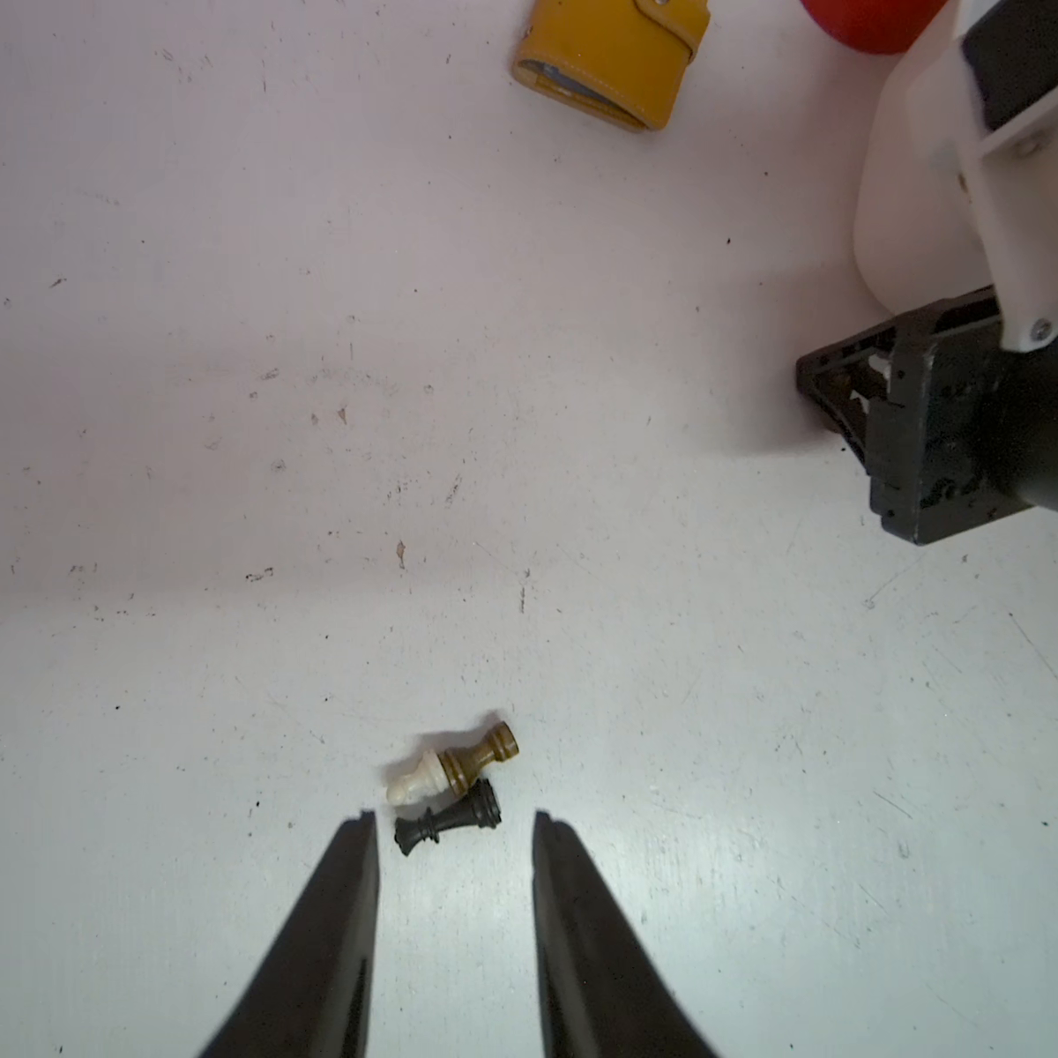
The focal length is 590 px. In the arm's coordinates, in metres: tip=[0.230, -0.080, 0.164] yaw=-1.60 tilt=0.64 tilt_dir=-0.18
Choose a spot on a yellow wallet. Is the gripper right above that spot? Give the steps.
Yellow wallet: pixel (602, 53)
Going straight down, the gripper lands at: (409, 714)
Offset right in the picture ≈ 0.087 m
Offset up in the picture ≈ 0.281 m
Picture right, in the arm's axes = (cos(yaw), sin(yaw)) = (cos(-1.60), sin(-1.60)) = (-0.029, -1.000)
Picture up, in the arm's axes = (-sin(yaw), cos(yaw)) = (1.000, -0.029)
Move = offset right × picture right + offset up × picture up = 0.087 × (-0.029, -1.000) + 0.281 × (1.000, -0.029) = (0.278, -0.095) m
Goal = tip + move = (0.230, -0.080) + (0.278, -0.095) = (0.508, -0.175) m
Length of the move = √(0.278² + (-0.095)²) = 0.294 m
Lined up (within 0.02 m)? 0.294 ≥ 0.02, so no
